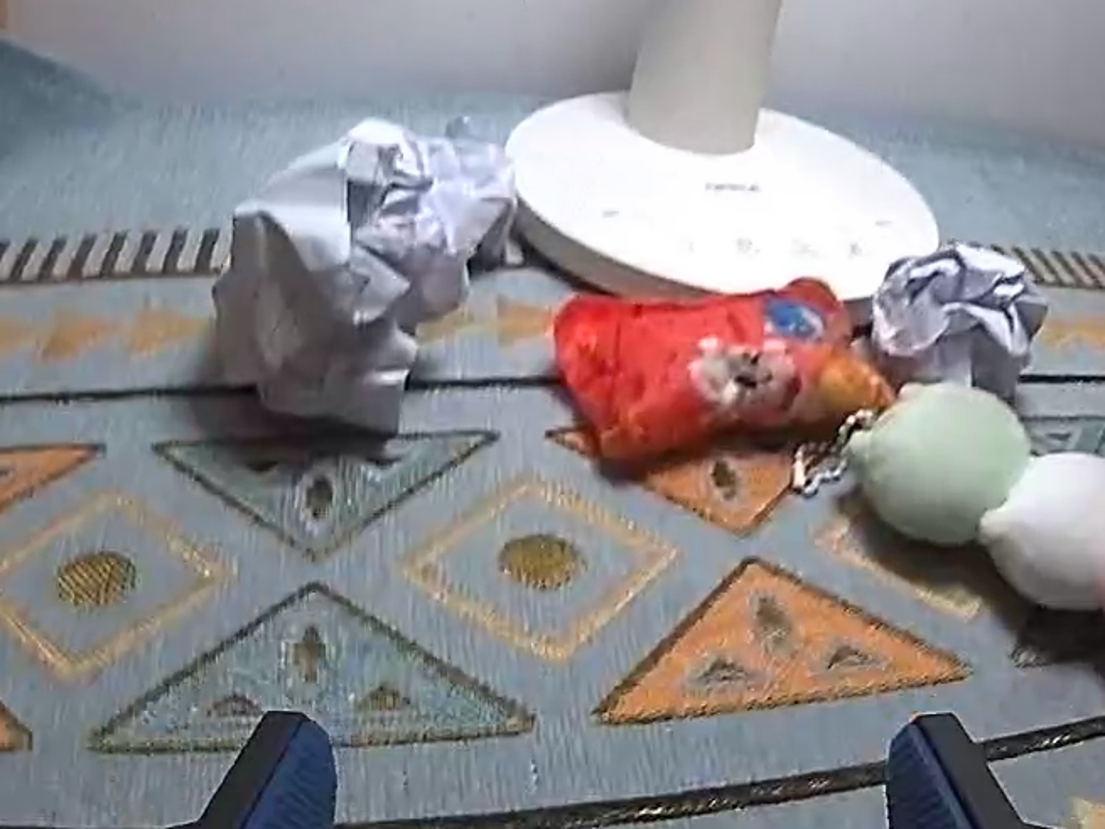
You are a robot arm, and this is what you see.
Question: Guess the length of the red snack packet near column 655, row 373.
Answer: Looks like 7.8 cm.

Question: What depth would a depth sensor at the camera report for the green toy near column 945, row 449?
Answer: 23.9 cm.

Question: Estimate the real-world distance between the red snack packet near column 655, row 373 and the green toy near column 945, row 449.
Answer: Best guess: 7.3 cm.

